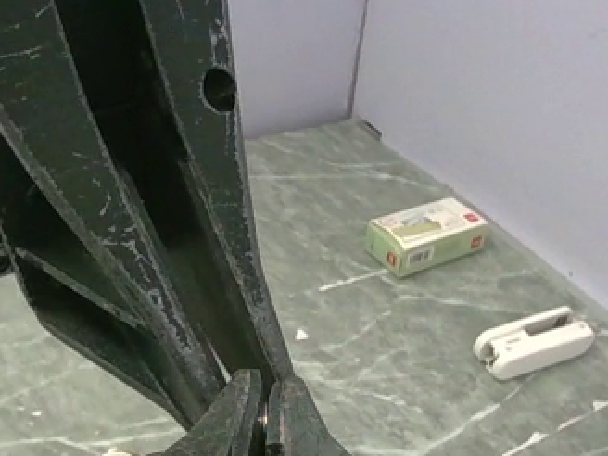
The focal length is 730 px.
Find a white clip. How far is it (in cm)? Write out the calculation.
Location: (551, 338)
Opposite edges: (526, 319), (542, 368)
Span in the image = √((542 − 526)² + (368 − 319)²) = 52 px
Physical span ≈ 4.4 cm
Distance = focal length × physical span ÷ span in the image = 730 × 4.4 ÷ 52 = 61.8 cm
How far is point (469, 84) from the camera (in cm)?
78.8
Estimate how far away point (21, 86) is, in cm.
13.8
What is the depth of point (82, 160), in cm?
14.5
